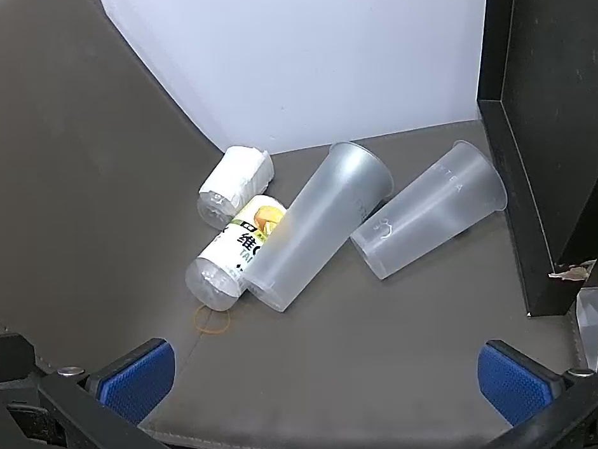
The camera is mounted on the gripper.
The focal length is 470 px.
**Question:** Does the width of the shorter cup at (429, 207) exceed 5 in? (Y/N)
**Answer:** N

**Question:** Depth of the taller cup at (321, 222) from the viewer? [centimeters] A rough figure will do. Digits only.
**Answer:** 45

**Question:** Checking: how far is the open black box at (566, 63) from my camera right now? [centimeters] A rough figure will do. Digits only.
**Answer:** 31

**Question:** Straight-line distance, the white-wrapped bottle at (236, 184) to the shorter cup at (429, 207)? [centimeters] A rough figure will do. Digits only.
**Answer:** 23

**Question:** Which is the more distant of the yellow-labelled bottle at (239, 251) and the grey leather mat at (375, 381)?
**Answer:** yellow-labelled bottle

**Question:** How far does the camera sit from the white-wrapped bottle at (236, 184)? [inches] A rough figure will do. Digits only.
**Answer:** 21

